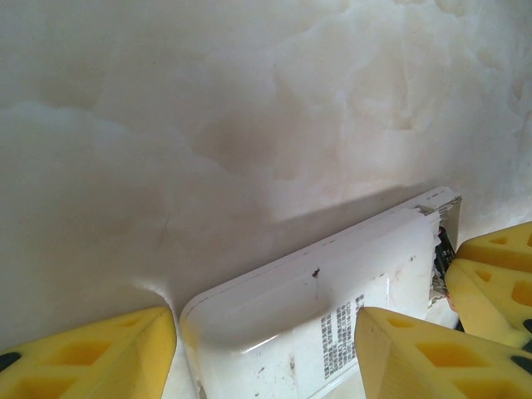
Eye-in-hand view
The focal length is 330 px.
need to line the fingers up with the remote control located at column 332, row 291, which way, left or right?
Right
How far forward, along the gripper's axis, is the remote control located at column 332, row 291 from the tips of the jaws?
~0.8cm
